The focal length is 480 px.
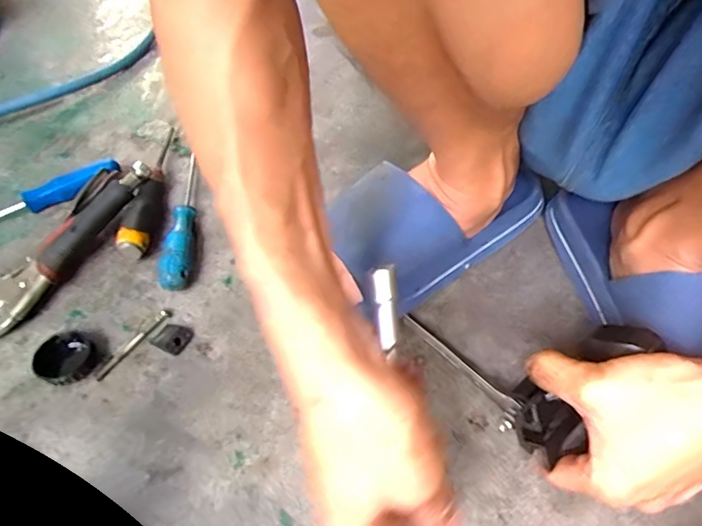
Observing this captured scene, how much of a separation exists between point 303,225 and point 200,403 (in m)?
0.22

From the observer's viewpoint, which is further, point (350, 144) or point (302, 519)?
point (350, 144)

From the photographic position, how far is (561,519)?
1.031 ft

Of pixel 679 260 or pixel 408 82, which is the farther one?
pixel 679 260

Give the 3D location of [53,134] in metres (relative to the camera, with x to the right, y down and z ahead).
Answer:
(-0.371, -0.160, 0.603)

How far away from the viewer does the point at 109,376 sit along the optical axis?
15.67 inches

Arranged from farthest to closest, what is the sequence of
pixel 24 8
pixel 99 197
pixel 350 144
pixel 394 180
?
pixel 24 8 > pixel 350 144 > pixel 99 197 > pixel 394 180

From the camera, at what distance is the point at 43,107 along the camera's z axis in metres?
0.62

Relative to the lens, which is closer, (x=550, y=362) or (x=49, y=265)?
(x=550, y=362)

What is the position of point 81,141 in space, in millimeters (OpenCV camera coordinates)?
(-329, -149, 591)

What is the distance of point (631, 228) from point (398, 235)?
16.9cm

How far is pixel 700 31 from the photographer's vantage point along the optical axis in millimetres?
213

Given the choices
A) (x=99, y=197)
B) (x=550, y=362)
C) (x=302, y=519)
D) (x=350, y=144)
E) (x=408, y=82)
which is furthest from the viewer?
(x=350, y=144)

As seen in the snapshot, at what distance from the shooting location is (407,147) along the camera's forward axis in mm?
579

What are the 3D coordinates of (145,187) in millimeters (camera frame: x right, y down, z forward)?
(-212, -78, 499)

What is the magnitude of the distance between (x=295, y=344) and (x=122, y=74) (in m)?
0.63

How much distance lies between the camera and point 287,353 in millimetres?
224

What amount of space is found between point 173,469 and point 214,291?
155mm

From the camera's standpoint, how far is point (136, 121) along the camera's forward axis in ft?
2.05

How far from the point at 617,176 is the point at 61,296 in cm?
47.1

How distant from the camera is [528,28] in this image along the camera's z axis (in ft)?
0.57

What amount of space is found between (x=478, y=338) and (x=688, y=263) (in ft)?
0.52

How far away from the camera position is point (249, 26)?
0.22 meters
